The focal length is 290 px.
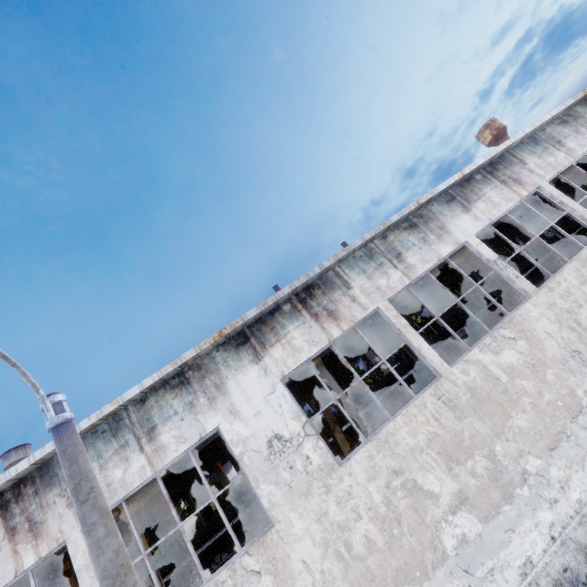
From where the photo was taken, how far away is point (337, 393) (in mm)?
10812

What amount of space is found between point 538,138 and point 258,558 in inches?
682

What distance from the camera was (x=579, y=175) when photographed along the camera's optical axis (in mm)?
31375

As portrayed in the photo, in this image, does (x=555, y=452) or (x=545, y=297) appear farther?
(x=545, y=297)

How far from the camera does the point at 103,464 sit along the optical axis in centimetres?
742

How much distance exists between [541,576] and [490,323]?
1348 centimetres

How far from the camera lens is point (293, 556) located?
6637 millimetres

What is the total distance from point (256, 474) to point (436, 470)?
447cm

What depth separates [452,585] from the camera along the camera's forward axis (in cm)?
640

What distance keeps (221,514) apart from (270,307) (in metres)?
5.32

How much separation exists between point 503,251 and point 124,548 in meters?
51.7

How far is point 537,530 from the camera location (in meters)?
6.78

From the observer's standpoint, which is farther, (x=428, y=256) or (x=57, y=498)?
(x=428, y=256)

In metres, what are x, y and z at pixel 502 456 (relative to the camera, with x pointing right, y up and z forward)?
(5.26, -4.10, 7.40)

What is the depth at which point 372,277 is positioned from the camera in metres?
9.50

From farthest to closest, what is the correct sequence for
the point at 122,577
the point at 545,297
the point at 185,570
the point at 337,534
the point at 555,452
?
1. the point at 185,570
2. the point at 545,297
3. the point at 555,452
4. the point at 337,534
5. the point at 122,577

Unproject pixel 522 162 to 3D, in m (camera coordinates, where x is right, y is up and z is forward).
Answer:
(8.96, 5.12, 11.49)

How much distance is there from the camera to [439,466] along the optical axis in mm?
7324

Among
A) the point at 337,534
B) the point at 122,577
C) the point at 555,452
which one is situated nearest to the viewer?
the point at 122,577

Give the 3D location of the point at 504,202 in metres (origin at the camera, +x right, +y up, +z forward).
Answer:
(7.71, 3.33, 10.70)

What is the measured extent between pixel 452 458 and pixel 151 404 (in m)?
7.96

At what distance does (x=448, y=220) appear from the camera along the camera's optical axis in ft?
34.1

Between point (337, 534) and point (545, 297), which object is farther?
point (545, 297)
